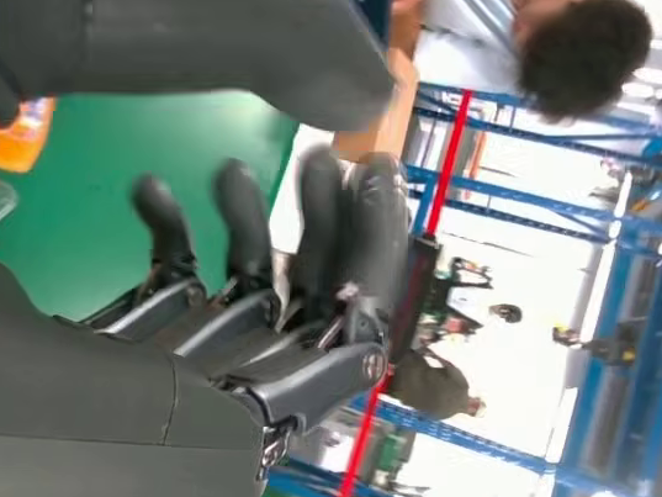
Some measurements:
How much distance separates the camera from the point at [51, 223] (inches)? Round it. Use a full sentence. The distance between the lens and the point at [51, 223] is 18 inches.
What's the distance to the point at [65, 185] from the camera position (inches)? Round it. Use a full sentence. Measured from the camera, the point at [65, 185] is 18 inches away.
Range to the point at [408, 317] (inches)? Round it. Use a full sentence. The distance from the camera to the point at [408, 317] is 72 inches.
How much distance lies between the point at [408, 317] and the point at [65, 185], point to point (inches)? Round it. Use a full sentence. The straight-line distance between the point at [408, 317] and the point at [65, 185] is 58 inches.
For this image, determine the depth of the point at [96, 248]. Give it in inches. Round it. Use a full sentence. In this image, the depth of the point at [96, 248] is roughly 20 inches.
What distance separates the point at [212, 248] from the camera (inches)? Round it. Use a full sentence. The camera's distance to the point at [212, 248] comes out to 29 inches.
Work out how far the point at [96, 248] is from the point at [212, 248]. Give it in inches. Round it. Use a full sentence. Going straight from the point at [96, 248] to the point at [212, 248] covers 9 inches.
